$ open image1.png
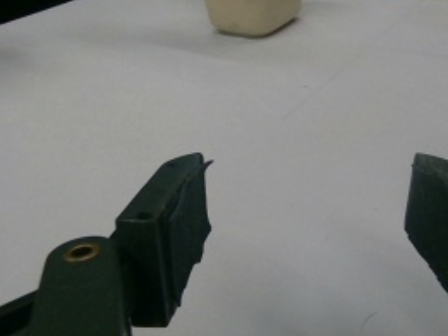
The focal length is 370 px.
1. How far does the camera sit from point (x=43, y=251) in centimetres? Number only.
19.7
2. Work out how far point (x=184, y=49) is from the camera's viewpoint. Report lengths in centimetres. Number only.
37.9
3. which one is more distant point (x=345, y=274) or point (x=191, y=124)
point (x=191, y=124)
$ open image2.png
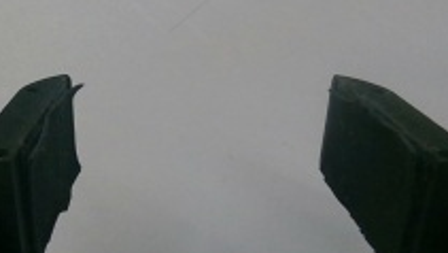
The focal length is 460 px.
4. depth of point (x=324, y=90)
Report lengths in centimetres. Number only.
20.7
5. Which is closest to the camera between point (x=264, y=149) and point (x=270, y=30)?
point (x=264, y=149)
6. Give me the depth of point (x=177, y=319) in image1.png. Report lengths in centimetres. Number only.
15.0
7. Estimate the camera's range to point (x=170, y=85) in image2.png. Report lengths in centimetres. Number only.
21.3
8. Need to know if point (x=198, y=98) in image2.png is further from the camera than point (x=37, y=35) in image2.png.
no
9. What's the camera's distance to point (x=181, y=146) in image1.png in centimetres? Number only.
24.5
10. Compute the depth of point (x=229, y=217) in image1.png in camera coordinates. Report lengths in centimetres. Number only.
18.8
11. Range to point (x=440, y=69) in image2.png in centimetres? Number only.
21.6
